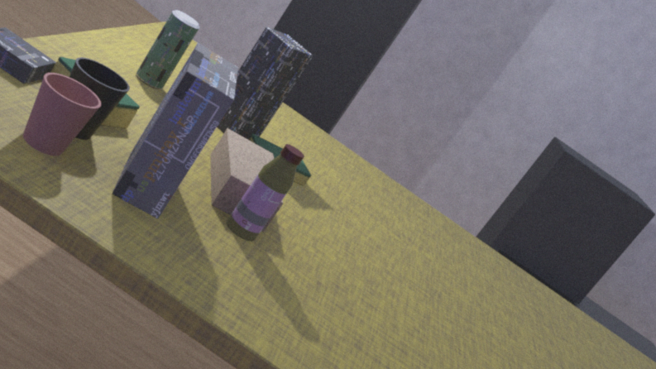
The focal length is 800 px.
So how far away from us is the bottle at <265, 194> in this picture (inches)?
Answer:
About 42.0 in
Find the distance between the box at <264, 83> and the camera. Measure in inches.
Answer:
About 54.3 in
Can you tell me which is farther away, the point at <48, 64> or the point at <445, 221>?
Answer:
The point at <445, 221>
